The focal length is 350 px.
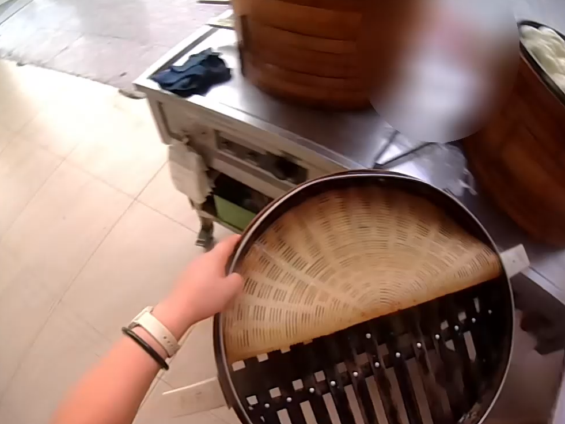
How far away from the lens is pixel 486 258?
434 mm

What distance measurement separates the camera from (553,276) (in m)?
0.550

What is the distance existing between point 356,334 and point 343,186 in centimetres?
20.9

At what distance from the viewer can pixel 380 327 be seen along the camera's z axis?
0.449m

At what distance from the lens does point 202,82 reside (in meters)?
0.738

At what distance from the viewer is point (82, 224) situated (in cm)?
145.4

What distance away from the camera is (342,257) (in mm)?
469

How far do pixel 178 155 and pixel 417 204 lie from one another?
2.056 feet

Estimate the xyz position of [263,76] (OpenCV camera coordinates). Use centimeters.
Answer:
(-3.6, -29.9, 73.5)

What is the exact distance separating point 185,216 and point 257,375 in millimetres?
1159

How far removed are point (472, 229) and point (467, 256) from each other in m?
0.050

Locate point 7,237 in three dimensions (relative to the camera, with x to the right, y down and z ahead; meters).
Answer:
(-1.414, 0.085, 1.417)

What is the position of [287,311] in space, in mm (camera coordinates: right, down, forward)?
(7, 120, 419)

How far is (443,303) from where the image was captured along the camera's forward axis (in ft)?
1.494

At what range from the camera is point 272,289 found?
17.30 inches

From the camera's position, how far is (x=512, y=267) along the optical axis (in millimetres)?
483
